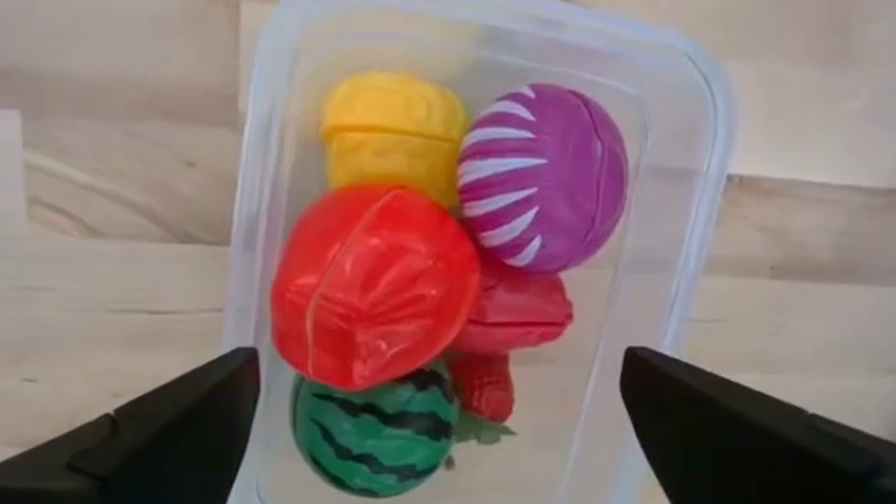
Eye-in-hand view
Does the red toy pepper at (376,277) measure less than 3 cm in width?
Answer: No.
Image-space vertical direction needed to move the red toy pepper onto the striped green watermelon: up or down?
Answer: Down.
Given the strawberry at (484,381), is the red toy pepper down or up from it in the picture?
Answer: Up.
